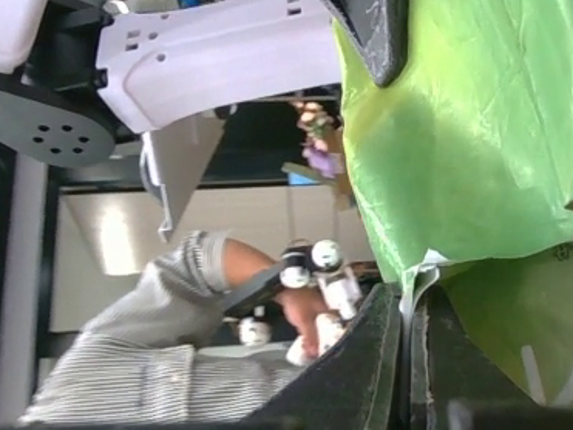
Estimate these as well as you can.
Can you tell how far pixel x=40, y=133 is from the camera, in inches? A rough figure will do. 17
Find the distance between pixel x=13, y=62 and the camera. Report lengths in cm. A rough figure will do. 40
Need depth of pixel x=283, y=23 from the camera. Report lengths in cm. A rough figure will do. 41
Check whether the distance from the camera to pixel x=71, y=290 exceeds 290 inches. nope
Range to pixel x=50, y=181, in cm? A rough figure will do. 398
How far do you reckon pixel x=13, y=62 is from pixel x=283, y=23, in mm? 153
